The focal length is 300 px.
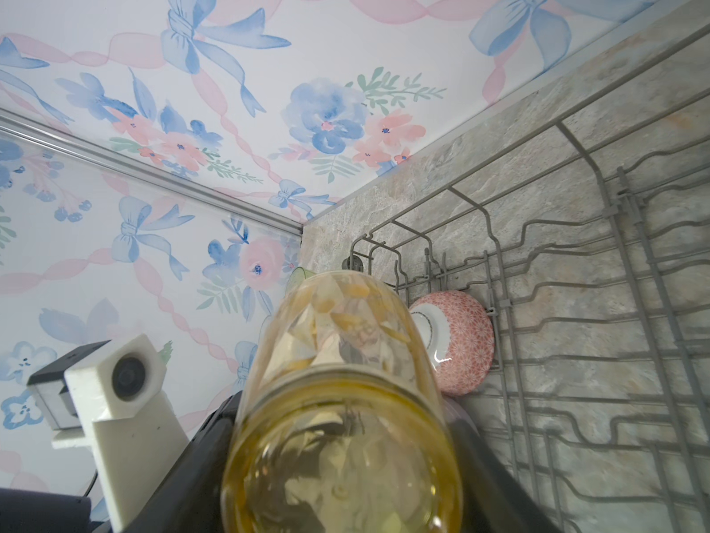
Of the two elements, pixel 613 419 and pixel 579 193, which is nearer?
pixel 613 419

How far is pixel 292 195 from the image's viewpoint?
73.4cm

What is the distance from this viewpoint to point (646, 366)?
0.786ft

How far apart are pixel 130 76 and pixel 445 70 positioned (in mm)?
472

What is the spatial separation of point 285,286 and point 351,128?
484mm

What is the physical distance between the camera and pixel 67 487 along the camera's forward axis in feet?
1.671

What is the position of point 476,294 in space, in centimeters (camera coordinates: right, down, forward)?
(14.3, 3.1, 36.4)

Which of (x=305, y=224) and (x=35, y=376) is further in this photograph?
(x=305, y=224)

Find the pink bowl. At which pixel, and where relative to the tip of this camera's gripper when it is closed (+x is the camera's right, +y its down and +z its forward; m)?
(459, 343), offset (0.113, 0.024, 0.220)

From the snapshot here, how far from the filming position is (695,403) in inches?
8.45

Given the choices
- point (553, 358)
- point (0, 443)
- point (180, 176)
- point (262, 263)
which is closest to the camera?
point (553, 358)

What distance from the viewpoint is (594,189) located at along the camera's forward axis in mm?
295

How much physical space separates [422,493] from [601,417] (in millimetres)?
263

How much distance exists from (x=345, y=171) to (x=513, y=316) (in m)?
0.418

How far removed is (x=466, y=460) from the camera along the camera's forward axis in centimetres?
8.1

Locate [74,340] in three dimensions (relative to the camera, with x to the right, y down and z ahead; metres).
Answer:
(-0.544, 0.133, 0.550)

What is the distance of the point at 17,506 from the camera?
0.152 meters

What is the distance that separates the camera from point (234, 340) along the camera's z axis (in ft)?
2.431
